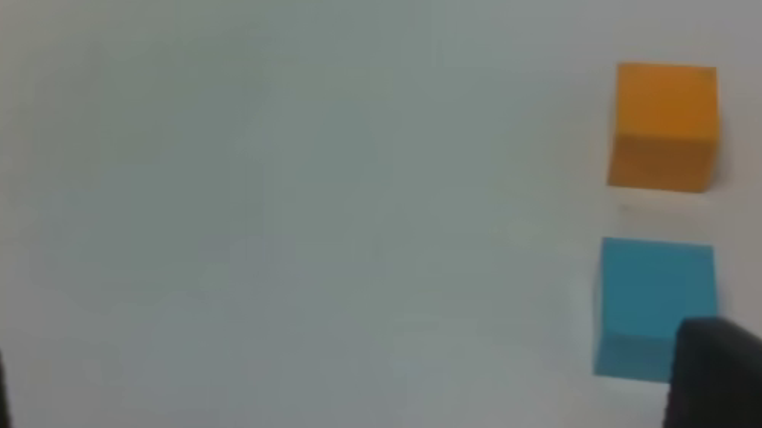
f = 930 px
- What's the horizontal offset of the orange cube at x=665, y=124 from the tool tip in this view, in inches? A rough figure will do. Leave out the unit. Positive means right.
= +6
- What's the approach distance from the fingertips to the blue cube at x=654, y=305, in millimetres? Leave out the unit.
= 179
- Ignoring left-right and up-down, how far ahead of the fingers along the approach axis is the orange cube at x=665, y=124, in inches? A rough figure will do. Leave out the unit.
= 9
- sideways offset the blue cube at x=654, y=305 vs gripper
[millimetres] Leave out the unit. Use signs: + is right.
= +128
